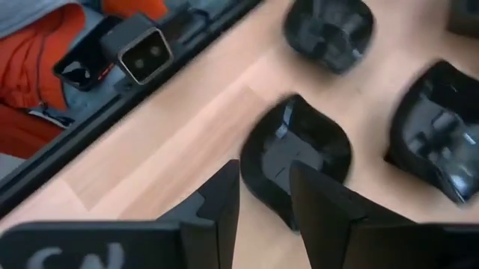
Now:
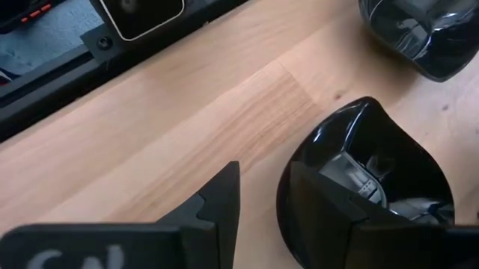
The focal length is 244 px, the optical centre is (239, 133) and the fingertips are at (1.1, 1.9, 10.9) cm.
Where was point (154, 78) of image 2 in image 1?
[159, 104]
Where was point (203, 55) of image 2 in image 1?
[189, 83]
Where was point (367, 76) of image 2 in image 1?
[302, 79]
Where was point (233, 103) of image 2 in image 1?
[211, 112]
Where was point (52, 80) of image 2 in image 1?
[98, 116]
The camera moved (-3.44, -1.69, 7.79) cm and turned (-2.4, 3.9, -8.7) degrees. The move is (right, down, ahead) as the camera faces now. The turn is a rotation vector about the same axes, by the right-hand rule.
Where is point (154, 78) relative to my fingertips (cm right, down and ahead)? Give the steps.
In image 1: (159, 104)
Lens distortion: small
Without the rotation = (159, 104) rotated by (2.4, -3.9, 8.7) degrees = (146, 79)
Disparity in x = 146 - 154 = -8 px, too small to triangulate
Estimated depth ~ 15.5 cm
Right of the camera = (x - centre x) * depth / focal length = (154 - 239) * 15.5 / 244 = -5.4 cm
Down from the camera = (y - centre y) * depth / focal length = (78 - 133) * 15.5 / 244 = -3.5 cm
From the fingertips = (right, down, depth) - fingertips = (-5.4, -3.5, 15.5) - (1.1, 1.9, 10.9) = (-6.5, -5.4, 4.6) cm
Is that point where the fingertips would close? no
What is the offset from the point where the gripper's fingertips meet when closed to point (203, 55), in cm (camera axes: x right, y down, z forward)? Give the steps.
In image 1: (189, 83)
Lens distortion: small
Without the rotation = (189, 83) rotated by (2.4, -3.9, 8.7) degrees = (180, 63)
Disparity in x = 180 - 203 = -23 px
Pixels from centre = 180 - 239 = -59 px
Depth = (focal length * move right - pixels from centre * move ahead) / disparity = (244 * (-3.44) - (-59) * 7.79) / (-23) = (-839.36 - (-459.61)) / (-23) = -379.75 / (-23) = 16.5 cm
Right of the camera = (x - centre x) * depth / focal length = (203 - 239) * 16.5 / 244 = -2.4 cm
Down from the camera = (y - centre y) * depth / focal length = (55 - 133) * 16.5 / 244 = -5.3 cm
From the fingertips = (right, down, depth) - fingertips = (-2.4, -5.3, 16.5) - (1.1, 1.9, 10.9) = (-3.5, -7.2, 5.6) cm
Is that point where the fingertips would close? no
